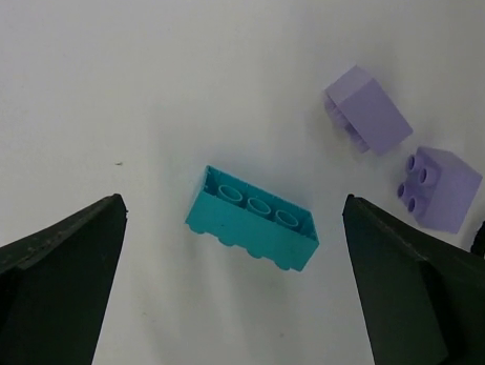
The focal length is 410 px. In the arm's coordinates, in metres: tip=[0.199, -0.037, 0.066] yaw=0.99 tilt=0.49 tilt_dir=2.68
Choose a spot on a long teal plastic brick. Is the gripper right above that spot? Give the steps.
Long teal plastic brick: at (246, 217)
Going straight down, the gripper lands at: (246, 143)
Offset right in the image ≈ 0.001 m
Offset up in the image ≈ -0.026 m
Image right, in the arm's axes = (cos(yaw), sin(yaw)) = (cos(0.99), sin(0.99)) = (0.549, 0.836)
Image up, in the arm's axes = (-sin(yaw), cos(yaw)) = (-0.836, 0.549)
Move = offset right * image right + offset up * image up = 0.001 * (0.549, 0.836) + (-0.026) * (-0.836, 0.549) = (0.022, -0.013) m
New position = tip + move = (0.199, -0.037) + (0.022, -0.013) = (0.221, -0.050) m
Distance to move = sqrt(0.022^2 + (-0.013)^2) = 0.026 m
Lined up (within 0.02 m)? 0.026 >= 0.02, so no
